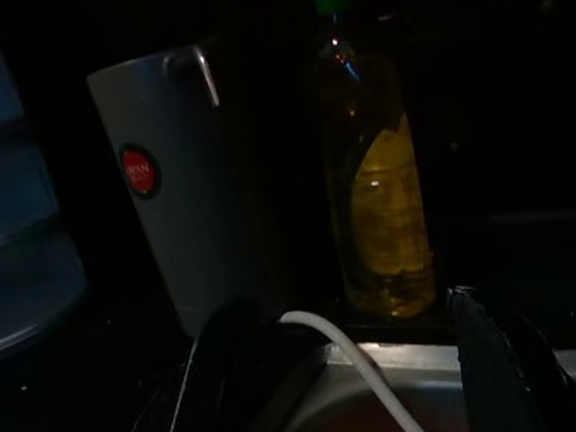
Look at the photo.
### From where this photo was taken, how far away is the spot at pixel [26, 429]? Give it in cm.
42.8 cm.

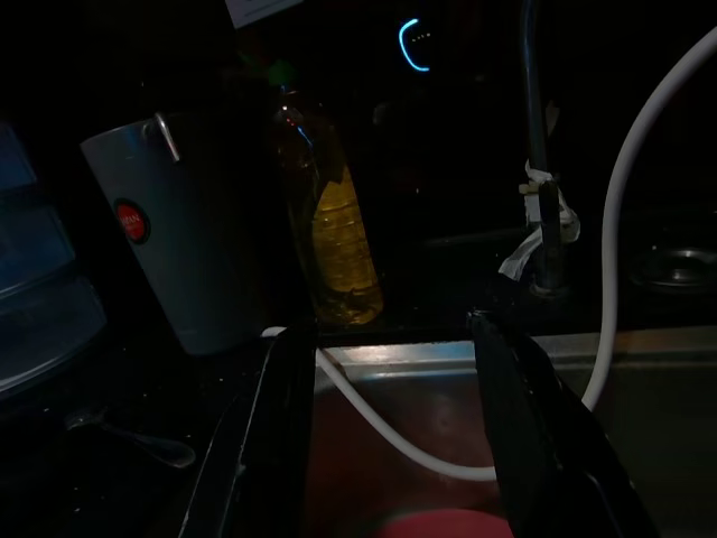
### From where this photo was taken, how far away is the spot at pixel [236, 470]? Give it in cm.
6.3 cm.

